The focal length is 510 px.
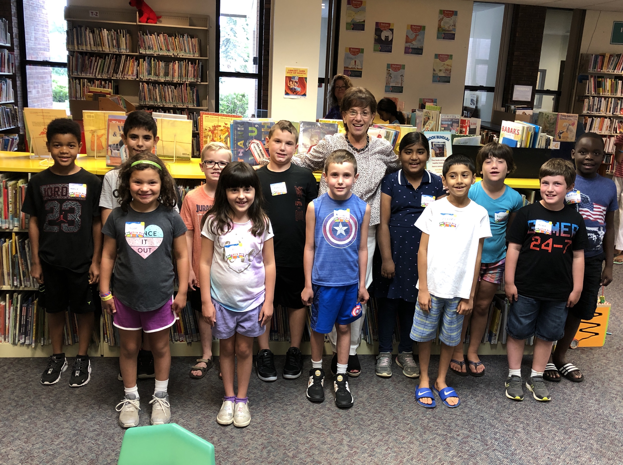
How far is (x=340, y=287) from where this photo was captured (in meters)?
2.52

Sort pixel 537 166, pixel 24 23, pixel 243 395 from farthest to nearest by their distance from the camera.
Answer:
pixel 24 23
pixel 537 166
pixel 243 395

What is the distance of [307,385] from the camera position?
274 cm

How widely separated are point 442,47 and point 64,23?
19.2 ft

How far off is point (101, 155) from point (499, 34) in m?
8.46

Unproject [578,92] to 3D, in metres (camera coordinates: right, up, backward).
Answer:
(4.46, 2.34, -8.55)

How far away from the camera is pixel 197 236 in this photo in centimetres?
264

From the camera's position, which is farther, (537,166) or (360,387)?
(537,166)

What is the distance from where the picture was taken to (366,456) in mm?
2201

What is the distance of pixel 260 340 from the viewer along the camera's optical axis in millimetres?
2869

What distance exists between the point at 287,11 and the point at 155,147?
1.90 metres

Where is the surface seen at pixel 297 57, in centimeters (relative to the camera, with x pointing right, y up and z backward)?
(-11, 144, -422)

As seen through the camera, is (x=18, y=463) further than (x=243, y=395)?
No

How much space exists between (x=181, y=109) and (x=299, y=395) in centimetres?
578

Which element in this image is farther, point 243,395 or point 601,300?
point 601,300

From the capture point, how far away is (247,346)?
7.75 ft

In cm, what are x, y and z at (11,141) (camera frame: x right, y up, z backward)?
(-413, 125, -706)

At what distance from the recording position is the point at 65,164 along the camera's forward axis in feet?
8.11

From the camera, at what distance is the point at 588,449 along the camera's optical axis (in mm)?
2309

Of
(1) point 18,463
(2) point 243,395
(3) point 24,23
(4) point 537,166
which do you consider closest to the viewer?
(1) point 18,463

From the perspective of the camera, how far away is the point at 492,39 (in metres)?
9.46

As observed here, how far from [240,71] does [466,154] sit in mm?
5544

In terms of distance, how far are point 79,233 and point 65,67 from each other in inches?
258
